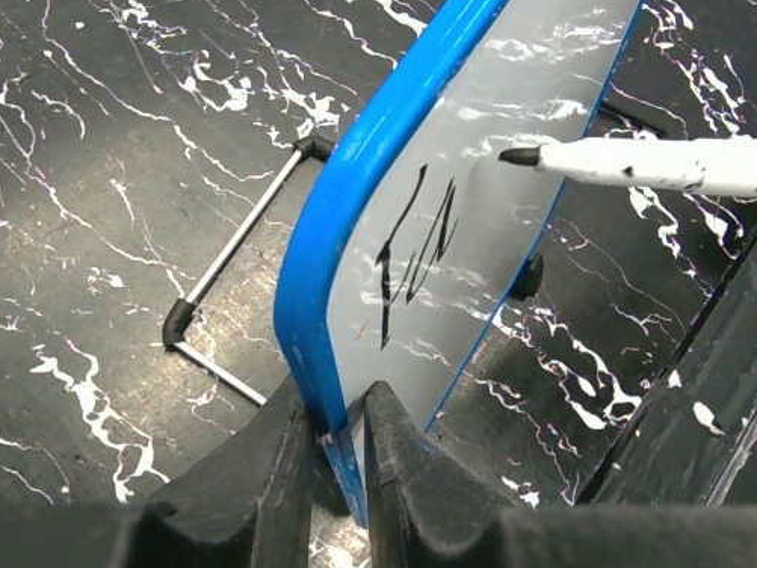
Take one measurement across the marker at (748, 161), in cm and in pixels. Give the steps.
Real span ≈ 1.0 cm
Edges: (747, 197), (750, 140)
Apparent span = √((750 − 747)² + (197 − 140)²) = 57 px
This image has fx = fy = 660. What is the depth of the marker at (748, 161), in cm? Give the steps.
Distance from the camera = focal length × real span / apparent span = 660 × 1.0 / 57 = 11.6 cm
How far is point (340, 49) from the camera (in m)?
0.426
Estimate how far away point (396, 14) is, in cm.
44.2
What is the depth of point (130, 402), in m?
0.346
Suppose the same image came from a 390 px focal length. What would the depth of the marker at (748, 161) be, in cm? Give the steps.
Distance from the camera = focal length × real span / apparent span = 390 × 1.0 / 57 = 6.8 cm
